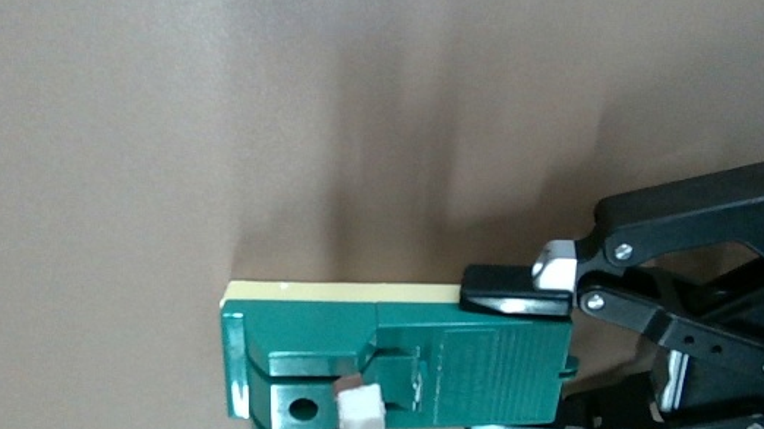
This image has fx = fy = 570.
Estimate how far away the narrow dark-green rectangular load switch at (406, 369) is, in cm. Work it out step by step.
True size ≈ 12.1 cm
Edge pixels: (226, 369), (575, 369)
Size in pixels = 575 − 226 = 349 px
Depth = focal length × true size ÷ size in pixels = 570 × 12.1 ÷ 349 = 19.8 cm
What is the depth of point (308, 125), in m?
0.19
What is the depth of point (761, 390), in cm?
18.3
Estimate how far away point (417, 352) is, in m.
0.19
